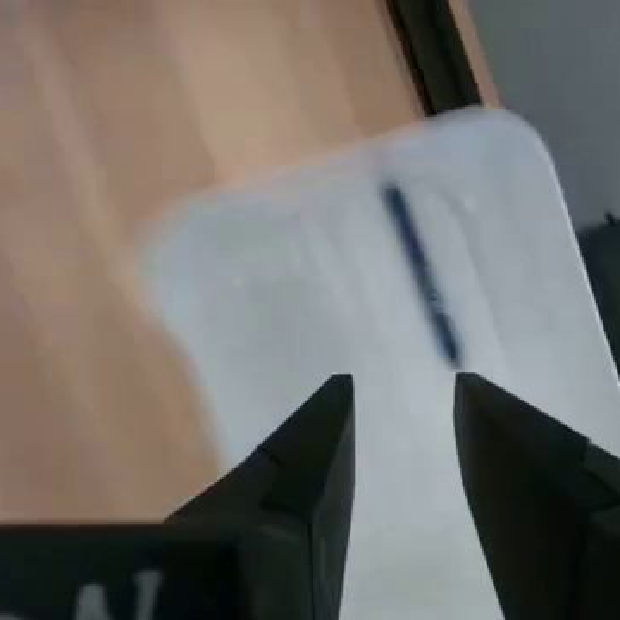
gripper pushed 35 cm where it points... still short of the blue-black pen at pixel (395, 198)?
No
